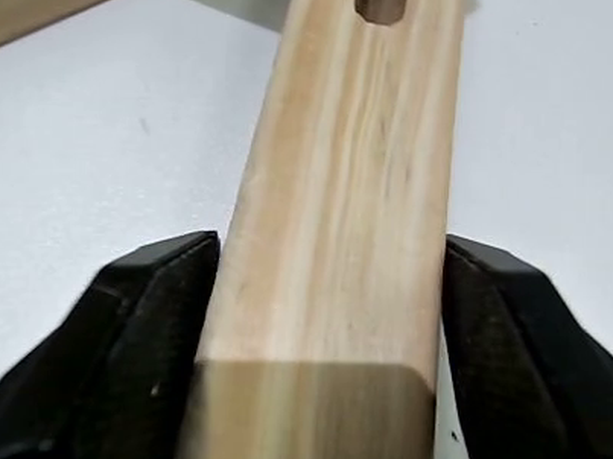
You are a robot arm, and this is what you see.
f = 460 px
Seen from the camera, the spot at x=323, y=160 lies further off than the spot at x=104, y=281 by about 2.0 centimetres.
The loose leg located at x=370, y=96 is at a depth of 9.9 centimetres.
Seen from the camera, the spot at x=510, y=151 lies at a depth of 12.6 centimetres.
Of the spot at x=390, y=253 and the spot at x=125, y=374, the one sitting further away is the spot at x=390, y=253.
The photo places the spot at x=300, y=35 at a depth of 10.3 centimetres.
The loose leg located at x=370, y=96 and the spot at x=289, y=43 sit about 2.2 centimetres from each other.
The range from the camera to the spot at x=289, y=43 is 10.2 centimetres.
